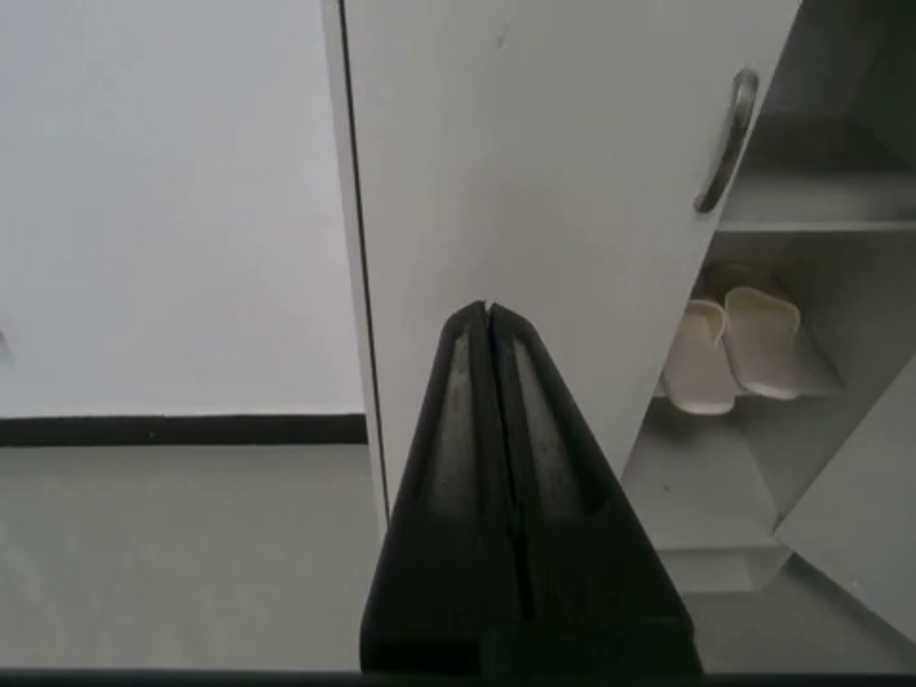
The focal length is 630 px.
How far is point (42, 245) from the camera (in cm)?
71.8
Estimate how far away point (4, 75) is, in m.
0.591
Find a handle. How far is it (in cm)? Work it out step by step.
Location: (708, 199)
Edge pixels: (707, 211), (752, 71)
Size in the image = √((752 - 707)² + (211 - 71)²) = 147 px
True size ≈ 8.3 cm
Distance = focal length × true size / size in the image = 630 × 8.3 / 147 = 35.6 cm
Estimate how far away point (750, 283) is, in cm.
72.3
